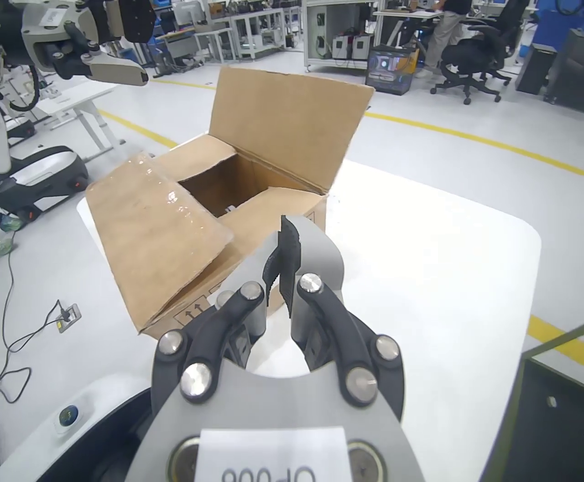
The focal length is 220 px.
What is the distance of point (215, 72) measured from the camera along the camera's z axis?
3919 mm

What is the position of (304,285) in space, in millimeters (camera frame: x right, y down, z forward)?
(8, 20, 82)

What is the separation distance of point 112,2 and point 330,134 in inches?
11.18

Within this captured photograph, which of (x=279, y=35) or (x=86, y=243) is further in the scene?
(x=279, y=35)

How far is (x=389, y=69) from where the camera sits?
2.263m

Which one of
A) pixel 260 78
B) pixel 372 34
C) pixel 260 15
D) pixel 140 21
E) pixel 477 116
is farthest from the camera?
pixel 260 15

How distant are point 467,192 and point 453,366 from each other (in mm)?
1427

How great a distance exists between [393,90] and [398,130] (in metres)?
0.900

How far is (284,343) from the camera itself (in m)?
0.311

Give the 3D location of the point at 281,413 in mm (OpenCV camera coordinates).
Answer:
(0, 45, 52)

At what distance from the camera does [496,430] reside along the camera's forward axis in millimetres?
209

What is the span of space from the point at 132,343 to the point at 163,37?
5.383 m

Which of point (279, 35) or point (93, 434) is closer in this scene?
point (93, 434)

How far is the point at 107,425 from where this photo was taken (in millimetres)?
480

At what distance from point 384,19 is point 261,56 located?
273.2 cm

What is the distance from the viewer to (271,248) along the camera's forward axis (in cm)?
10.9

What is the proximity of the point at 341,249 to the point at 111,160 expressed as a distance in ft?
8.351

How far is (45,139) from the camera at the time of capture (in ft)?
9.076

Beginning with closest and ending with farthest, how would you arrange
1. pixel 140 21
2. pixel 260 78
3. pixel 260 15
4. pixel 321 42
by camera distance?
pixel 140 21 → pixel 260 78 → pixel 321 42 → pixel 260 15

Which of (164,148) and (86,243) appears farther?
(164,148)

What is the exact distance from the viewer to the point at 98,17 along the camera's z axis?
0.210 meters

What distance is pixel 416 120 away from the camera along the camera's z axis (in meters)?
1.911

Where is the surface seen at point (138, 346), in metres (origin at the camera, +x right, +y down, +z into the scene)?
(-0.602, 0.483, 0.891)
